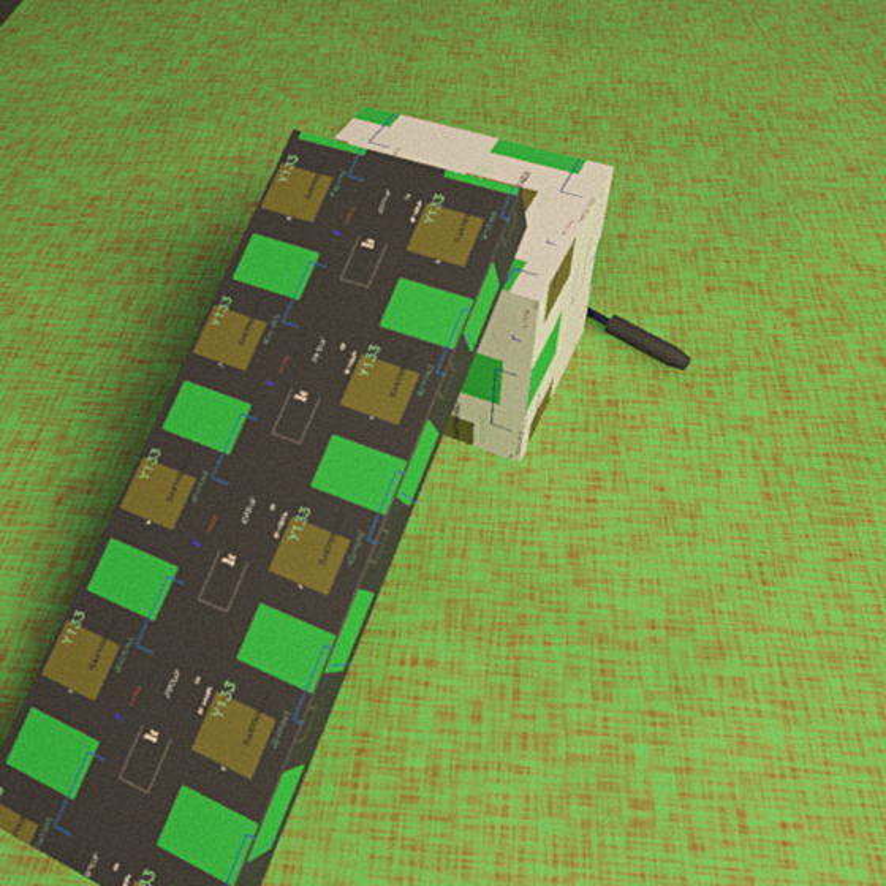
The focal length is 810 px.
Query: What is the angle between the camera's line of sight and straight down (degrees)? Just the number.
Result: 38
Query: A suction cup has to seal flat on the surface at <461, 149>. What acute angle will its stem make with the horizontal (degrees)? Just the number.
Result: 90
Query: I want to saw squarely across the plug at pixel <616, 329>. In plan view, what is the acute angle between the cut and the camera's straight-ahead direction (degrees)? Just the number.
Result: 40
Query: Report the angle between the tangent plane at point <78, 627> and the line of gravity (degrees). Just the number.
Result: 65
